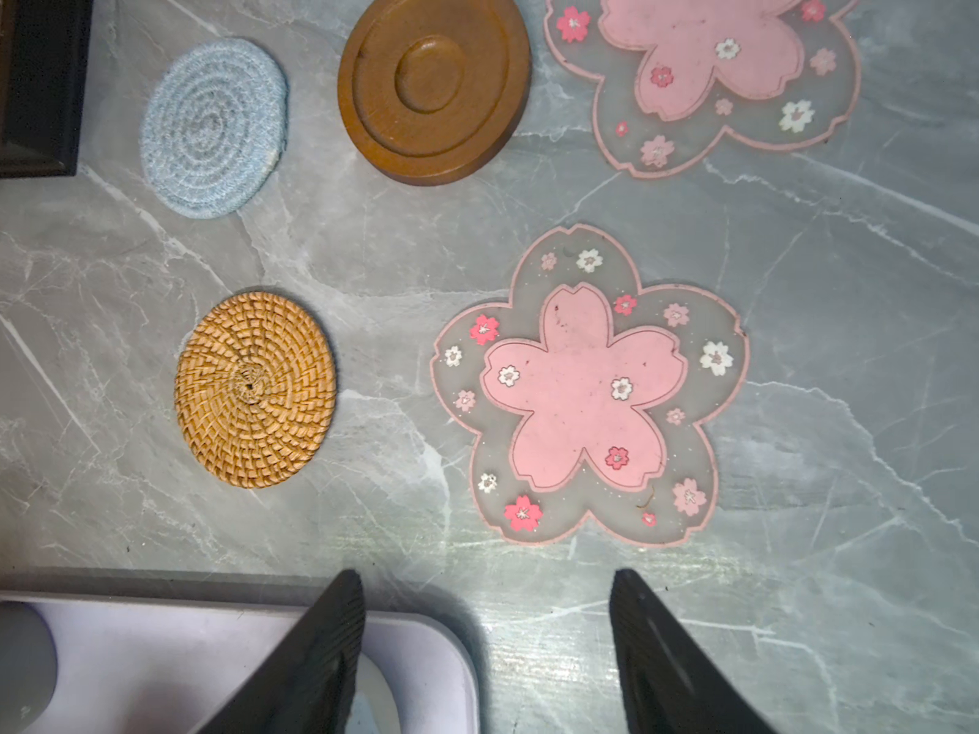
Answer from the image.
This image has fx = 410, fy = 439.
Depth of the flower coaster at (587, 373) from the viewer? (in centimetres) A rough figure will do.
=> 21 centimetres
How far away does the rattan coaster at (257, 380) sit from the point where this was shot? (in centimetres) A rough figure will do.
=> 25 centimetres
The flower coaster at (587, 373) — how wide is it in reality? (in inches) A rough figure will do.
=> 6 inches
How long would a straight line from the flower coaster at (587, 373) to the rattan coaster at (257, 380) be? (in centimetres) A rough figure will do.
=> 19 centimetres
